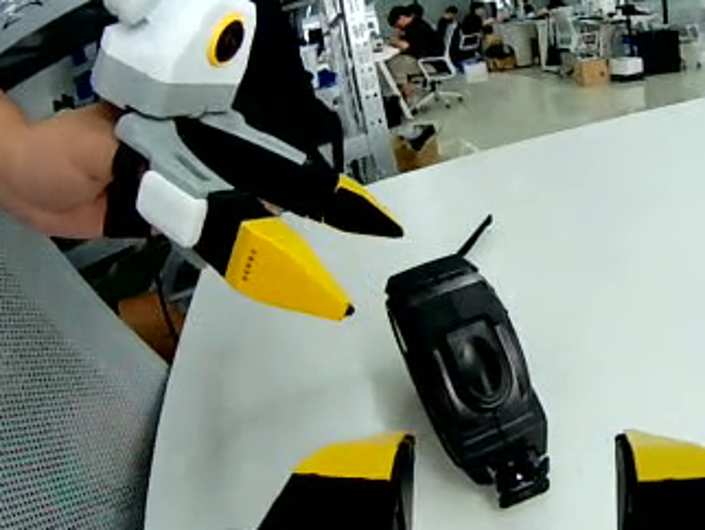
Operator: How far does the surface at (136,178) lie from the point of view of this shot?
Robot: Around 0.189 m.
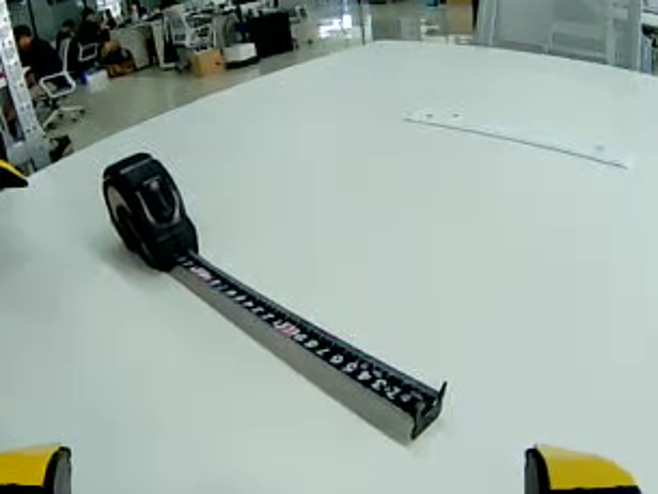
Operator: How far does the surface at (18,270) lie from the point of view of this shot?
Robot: Around 0.373 m.
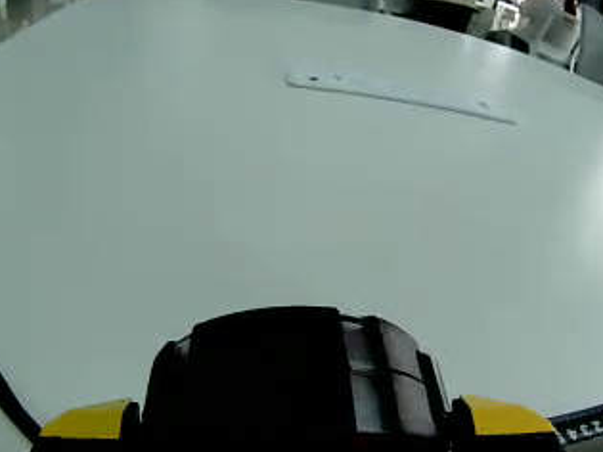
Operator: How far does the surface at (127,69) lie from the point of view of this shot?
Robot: Around 0.391 m.
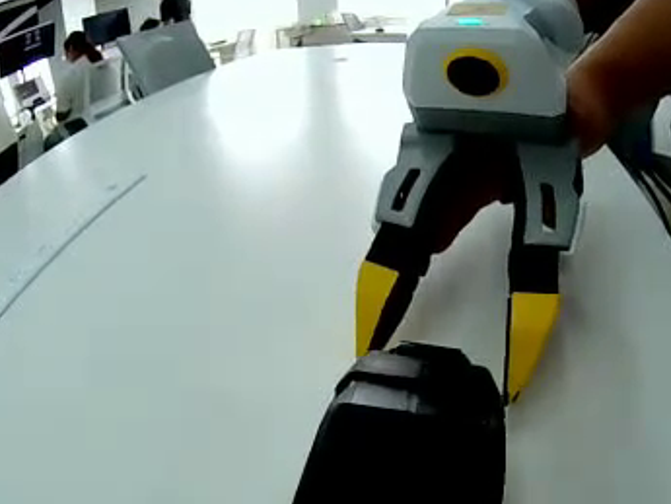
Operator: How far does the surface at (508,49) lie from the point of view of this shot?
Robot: Around 0.148 m.
